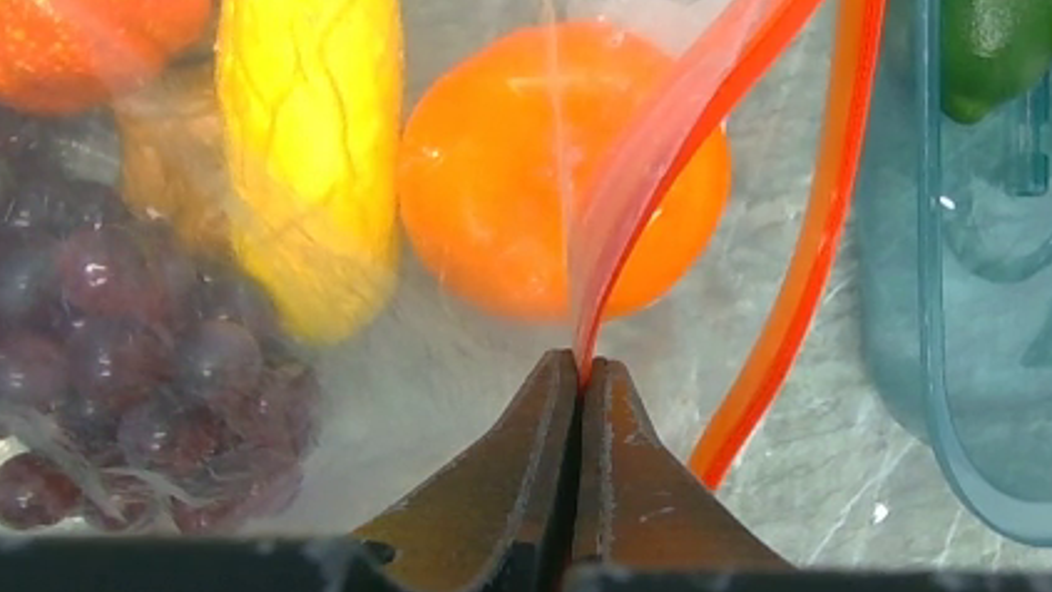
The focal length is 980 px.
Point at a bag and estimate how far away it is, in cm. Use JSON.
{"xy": [269, 118], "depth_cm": 23.9}
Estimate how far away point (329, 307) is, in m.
0.26
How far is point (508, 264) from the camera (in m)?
0.24
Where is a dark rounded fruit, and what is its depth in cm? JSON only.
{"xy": [31, 493], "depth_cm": 24.4}
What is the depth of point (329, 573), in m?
0.04
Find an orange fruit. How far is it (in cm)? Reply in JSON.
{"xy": [508, 143], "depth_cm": 23.9}
